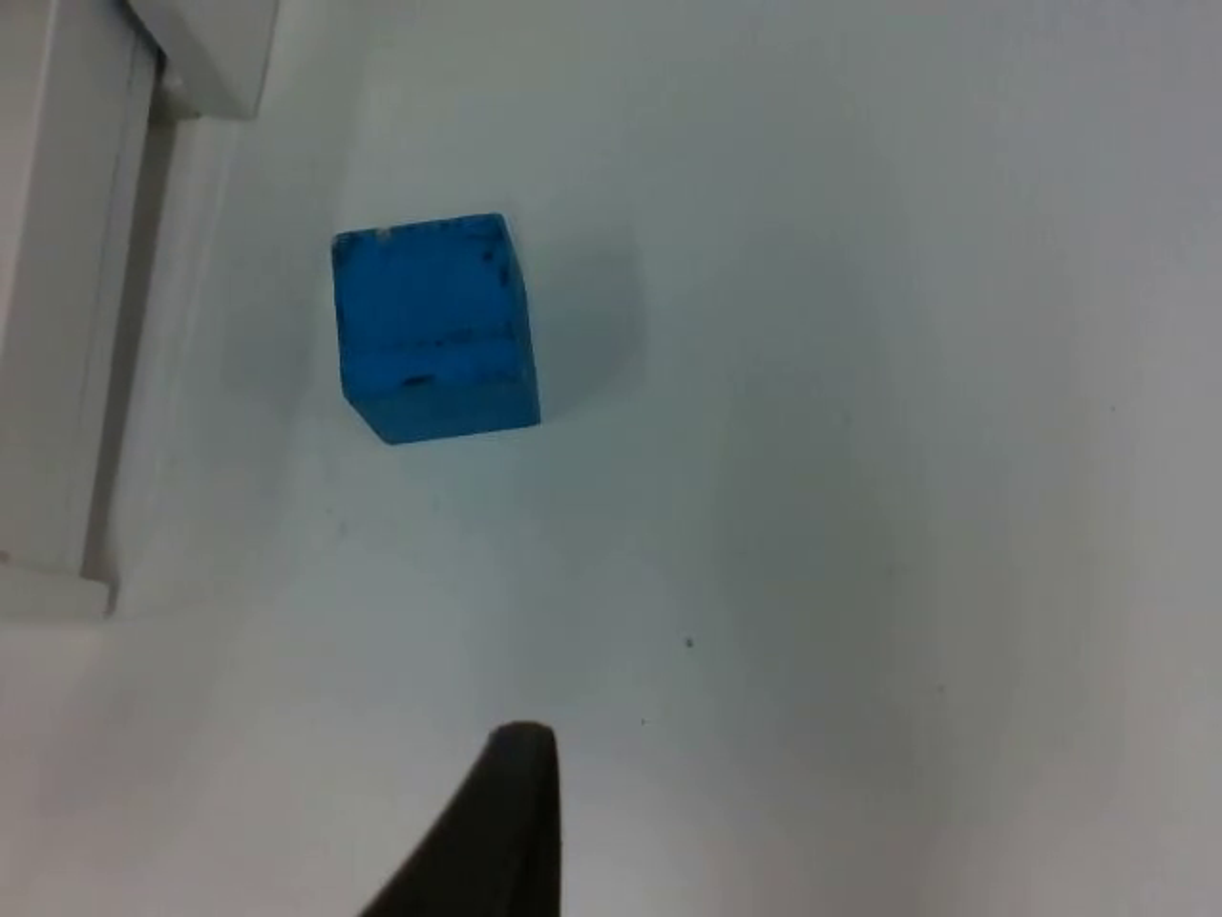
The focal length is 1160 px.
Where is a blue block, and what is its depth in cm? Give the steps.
Location: (430, 295)
Edge pixels: (419, 225), (446, 437)
Size in the image = √((446 − 419)² + (437 − 225)²) = 214 px
True size ≈ 6.5 cm
Depth = focal length × true size / size in the image = 1160 × 6.5 / 214 = 35.2 cm
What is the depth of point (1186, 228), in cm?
37.5
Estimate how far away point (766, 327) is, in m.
0.37
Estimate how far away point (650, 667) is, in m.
0.34
